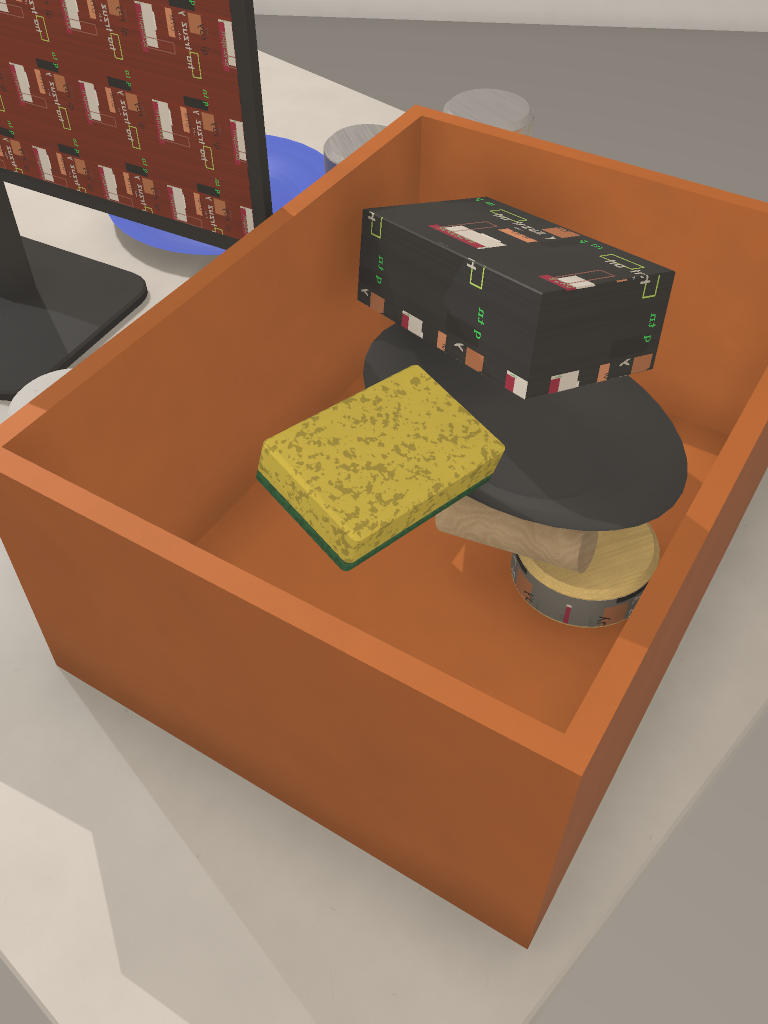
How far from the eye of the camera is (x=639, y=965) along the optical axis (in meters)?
1.138

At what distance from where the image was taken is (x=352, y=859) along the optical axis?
48.8 centimetres

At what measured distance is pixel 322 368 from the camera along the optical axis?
0.678 metres

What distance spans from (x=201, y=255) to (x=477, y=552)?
40.1cm

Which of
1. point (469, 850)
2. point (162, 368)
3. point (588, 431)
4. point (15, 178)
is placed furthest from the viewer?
point (15, 178)

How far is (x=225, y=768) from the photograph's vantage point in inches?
20.51

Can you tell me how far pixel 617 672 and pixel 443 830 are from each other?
0.382 feet

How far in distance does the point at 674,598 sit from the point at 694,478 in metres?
0.299

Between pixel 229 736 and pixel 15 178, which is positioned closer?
pixel 229 736

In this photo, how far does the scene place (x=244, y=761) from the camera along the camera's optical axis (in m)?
0.500

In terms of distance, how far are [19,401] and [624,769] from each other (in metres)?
0.388

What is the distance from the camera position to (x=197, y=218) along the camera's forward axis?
2.011 feet

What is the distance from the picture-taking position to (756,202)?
583mm

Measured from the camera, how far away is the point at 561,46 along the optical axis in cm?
285.9

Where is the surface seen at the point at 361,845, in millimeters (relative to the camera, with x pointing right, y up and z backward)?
(-11, -166, -488)

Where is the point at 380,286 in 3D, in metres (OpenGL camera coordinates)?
(-0.002, 0.143, -0.624)

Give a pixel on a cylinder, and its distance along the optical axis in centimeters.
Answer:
(518, 534), 55.2 centimeters

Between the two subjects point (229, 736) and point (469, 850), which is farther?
point (229, 736)
